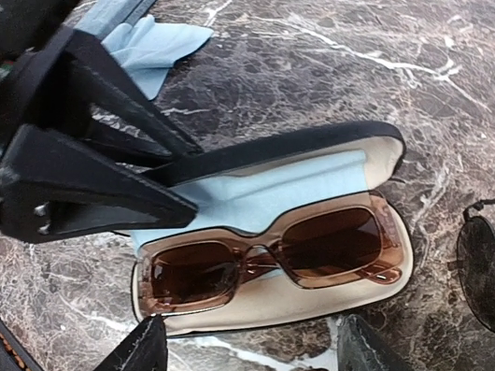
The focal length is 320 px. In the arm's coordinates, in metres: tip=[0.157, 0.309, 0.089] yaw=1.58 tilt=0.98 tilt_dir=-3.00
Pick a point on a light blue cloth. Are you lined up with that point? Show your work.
Light blue cloth: pixel (146, 48)
Spot straight below the gripper: (281, 334)
Error right in the picture ≈ -0.125 m
Error up in the picture ≈ 0.259 m
Picture right, in the arm's axes = (cos(yaw), sin(yaw)) = (cos(1.58), sin(1.58)) = (-0.009, 1.000)
Picture up, in the arm's axes = (-sin(yaw), cos(yaw)) = (-1.000, -0.009)
Move = error right × picture right + error up × picture up = -0.125 × (-0.009, 1.000) + 0.259 × (-1.000, -0.009) = (-0.258, -0.127) m
Goal = tip + move = (0.157, 0.309) + (-0.258, -0.127) = (-0.101, 0.182) m
Length of the move = √((-0.258)² + (-0.127)²) = 0.288 m
Lined up (within 0.02 m)? 0.288 ≥ 0.02, so no
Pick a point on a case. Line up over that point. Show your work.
Case: pixel (242, 184)
Spot straight below the gripper: (281, 334)
Error right in the picture ≈ -0.008 m
Error up in the picture ≈ 0.065 m
Picture right, in the arm's axes = (cos(yaw), sin(yaw)) = (cos(1.58), sin(1.58)) = (-0.009, 1.000)
Picture up, in the arm's axes = (-sin(yaw), cos(yaw)) = (-1.000, -0.009)
Move = error right × picture right + error up × picture up = -0.008 × (-0.009, 1.000) + 0.065 × (-1.000, -0.009) = (-0.065, -0.009) m
Goal = tip + move = (0.157, 0.309) + (-0.065, -0.009) = (0.092, 0.300) m
Length of the move = √((-0.065)² + (-0.009)²) = 0.066 m
Lined up before the move (within 0.02 m)? 0.066 ≥ 0.02, so no
